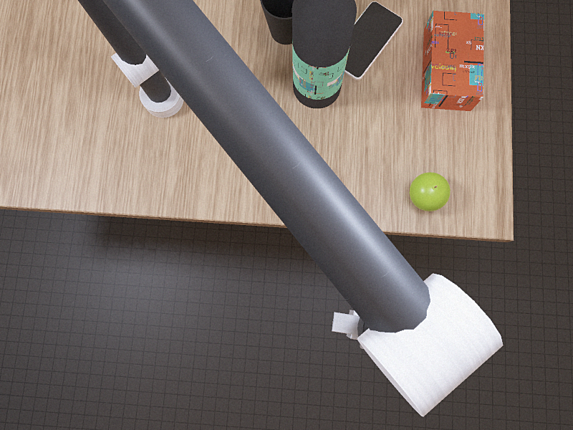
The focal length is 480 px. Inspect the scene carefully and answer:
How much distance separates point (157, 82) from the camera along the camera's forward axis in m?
0.776

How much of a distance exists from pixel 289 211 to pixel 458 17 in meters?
0.718

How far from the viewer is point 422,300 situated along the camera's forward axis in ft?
0.873

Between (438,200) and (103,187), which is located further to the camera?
(103,187)

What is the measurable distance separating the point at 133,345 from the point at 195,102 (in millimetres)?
1310

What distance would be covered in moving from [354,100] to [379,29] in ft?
0.474

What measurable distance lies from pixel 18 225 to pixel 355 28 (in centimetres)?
121.8

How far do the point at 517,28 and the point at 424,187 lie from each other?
1142 millimetres

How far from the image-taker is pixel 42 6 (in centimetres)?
91.6

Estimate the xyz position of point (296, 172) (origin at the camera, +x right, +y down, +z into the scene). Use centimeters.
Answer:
(0.6, -2.4, 26.6)

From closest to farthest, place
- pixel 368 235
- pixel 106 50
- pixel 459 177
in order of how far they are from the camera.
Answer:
pixel 368 235 → pixel 459 177 → pixel 106 50

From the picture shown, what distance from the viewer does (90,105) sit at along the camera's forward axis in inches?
34.54

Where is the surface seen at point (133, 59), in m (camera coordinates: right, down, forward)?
(-0.224, -0.228, 0.696)

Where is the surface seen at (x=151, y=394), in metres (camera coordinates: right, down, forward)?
(-0.399, 0.530, 1.407)

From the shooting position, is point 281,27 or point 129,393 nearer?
point 281,27

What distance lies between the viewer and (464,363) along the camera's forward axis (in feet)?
0.847

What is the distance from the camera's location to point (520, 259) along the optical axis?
1.457 meters

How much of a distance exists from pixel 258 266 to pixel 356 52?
2.555 feet

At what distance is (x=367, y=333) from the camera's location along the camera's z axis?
27.9 cm

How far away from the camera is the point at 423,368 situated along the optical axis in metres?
0.254

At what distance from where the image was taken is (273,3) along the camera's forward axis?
2.800 ft

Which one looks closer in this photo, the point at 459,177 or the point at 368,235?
the point at 368,235

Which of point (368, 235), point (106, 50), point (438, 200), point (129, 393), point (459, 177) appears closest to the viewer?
point (368, 235)
